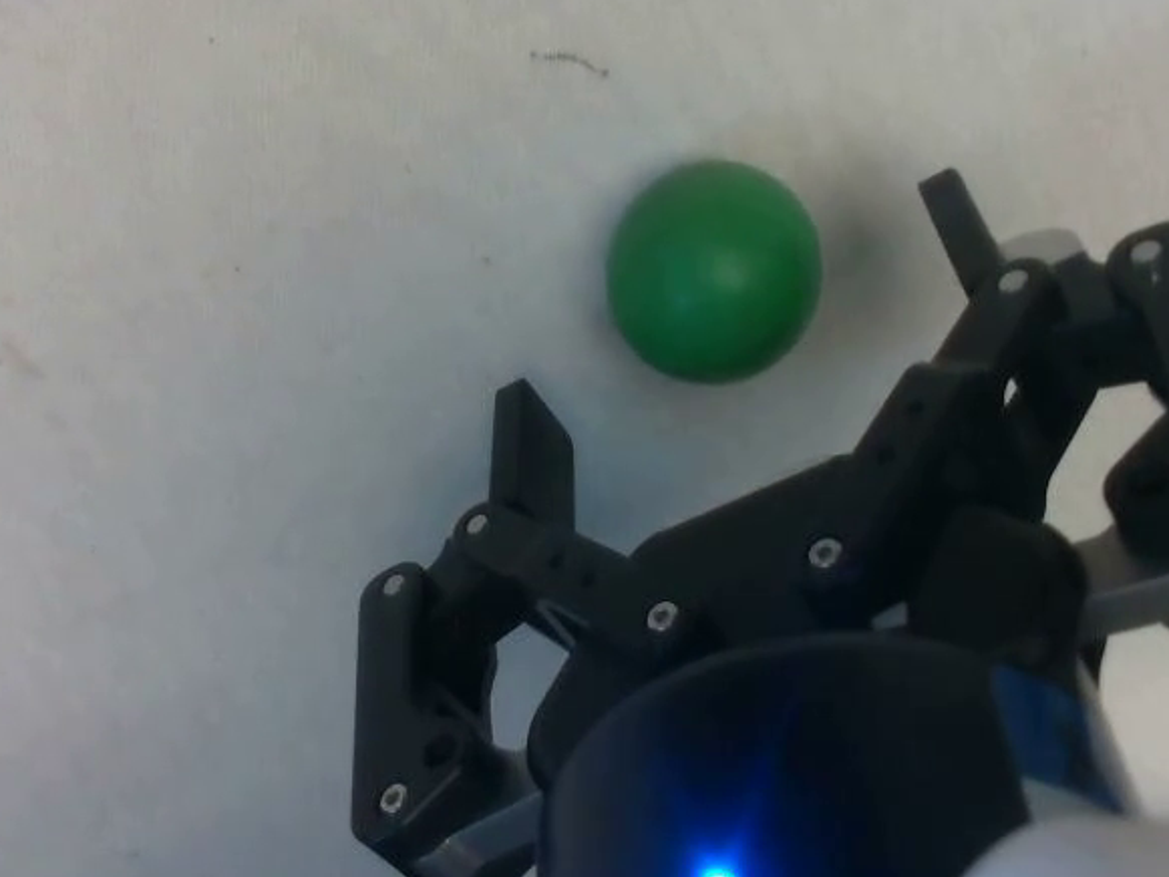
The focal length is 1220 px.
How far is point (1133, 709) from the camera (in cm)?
39.1
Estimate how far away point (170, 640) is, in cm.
31.9
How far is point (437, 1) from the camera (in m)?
0.229
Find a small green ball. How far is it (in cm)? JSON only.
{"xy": [713, 270], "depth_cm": 23.8}
